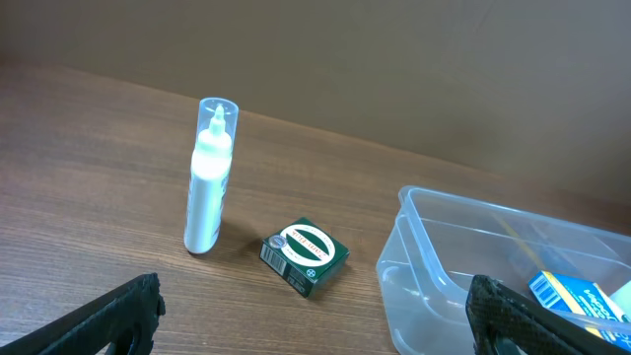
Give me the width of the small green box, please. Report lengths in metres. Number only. 0.066
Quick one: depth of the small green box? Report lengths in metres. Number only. 0.298
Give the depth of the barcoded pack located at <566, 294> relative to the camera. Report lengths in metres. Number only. 0.341
